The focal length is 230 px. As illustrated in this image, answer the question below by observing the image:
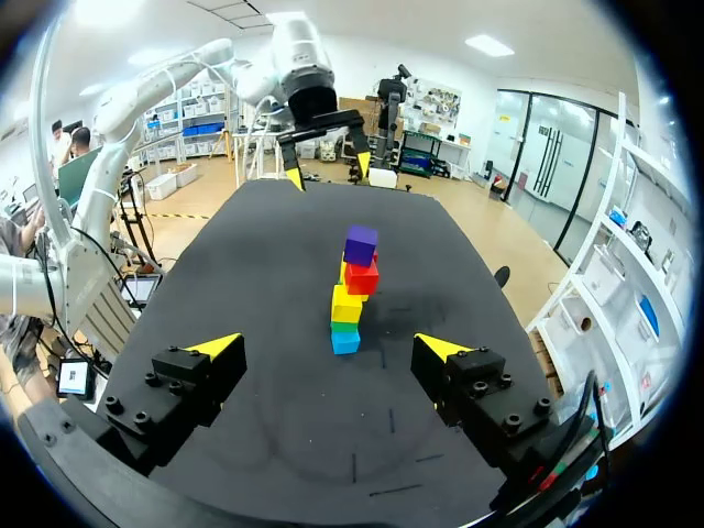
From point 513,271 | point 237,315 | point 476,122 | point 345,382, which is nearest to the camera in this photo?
point 345,382

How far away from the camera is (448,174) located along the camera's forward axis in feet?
13.072

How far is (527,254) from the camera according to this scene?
6.794ft

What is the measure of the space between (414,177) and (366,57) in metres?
2.395

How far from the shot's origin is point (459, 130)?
12.117ft

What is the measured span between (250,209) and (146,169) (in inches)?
176.07

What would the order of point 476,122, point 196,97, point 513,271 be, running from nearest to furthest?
point 513,271 < point 196,97 < point 476,122

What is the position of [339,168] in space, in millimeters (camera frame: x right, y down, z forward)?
(42, -1355, 3457)

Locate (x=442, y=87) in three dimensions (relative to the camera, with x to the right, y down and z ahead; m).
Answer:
(2.019, -3.208, 3.223)

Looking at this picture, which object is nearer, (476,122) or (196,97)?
(196,97)

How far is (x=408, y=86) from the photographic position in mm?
3270

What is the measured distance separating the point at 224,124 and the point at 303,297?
4.401 meters

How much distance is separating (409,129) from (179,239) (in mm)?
4076

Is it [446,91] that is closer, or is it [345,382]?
[345,382]

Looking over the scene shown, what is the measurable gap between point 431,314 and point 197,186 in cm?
318.2

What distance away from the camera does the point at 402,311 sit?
35.3cm

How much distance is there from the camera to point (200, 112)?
3.155m

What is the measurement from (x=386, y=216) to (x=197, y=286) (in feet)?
1.592

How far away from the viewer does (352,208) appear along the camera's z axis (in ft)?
2.064

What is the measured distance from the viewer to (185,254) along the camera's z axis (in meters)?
0.404

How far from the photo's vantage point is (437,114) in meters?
3.551

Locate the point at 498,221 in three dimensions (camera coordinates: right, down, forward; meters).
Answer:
(2.287, -0.482, 2.682)

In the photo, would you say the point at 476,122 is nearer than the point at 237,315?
No
